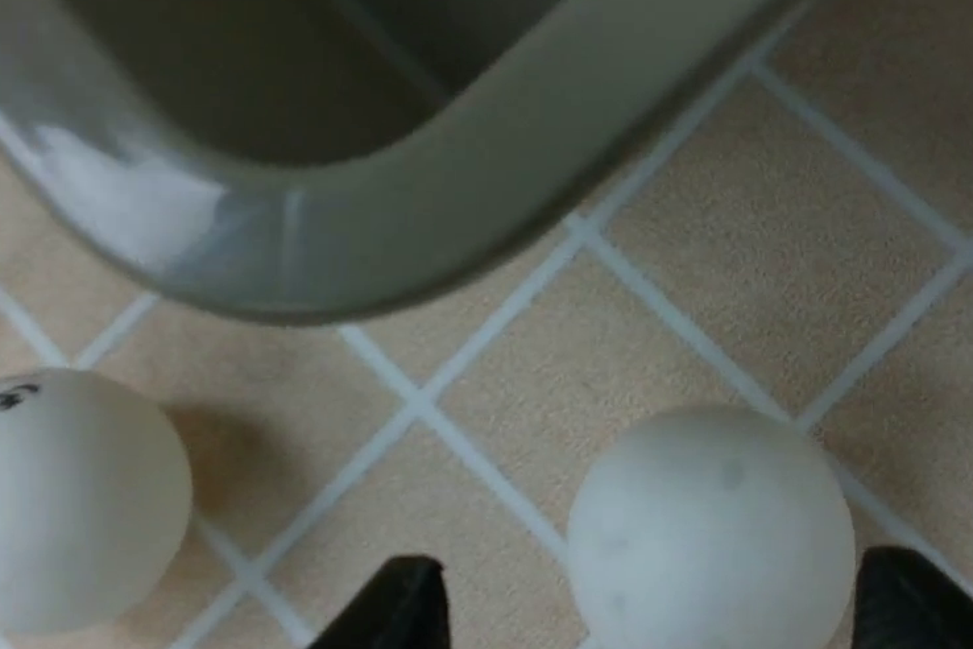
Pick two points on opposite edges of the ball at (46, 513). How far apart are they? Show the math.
True size ≈ 3.8 cm
Opposite edges: (46, 370), (46, 632)
Size in the image = 632 − 370 = 262 px
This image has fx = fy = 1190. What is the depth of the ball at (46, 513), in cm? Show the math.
Distance = focal length × true size / size in the image = 1190 × 3.8 / 262 = 17.3 cm
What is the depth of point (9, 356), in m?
0.21
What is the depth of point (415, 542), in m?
0.19
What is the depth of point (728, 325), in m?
0.19
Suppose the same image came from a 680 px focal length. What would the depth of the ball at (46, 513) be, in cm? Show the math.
Distance = focal length × true size / size in the image = 680 × 3.8 / 262 = 9.9 cm
